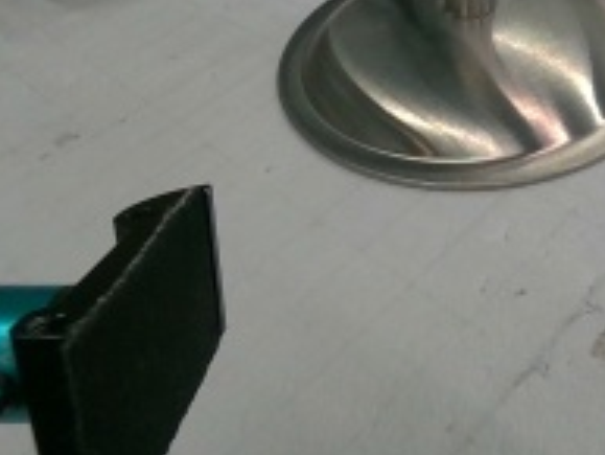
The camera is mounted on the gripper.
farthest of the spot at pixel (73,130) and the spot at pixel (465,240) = The spot at pixel (73,130).
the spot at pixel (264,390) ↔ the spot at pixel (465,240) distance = 6.7 cm.
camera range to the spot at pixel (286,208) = 21.2 cm.
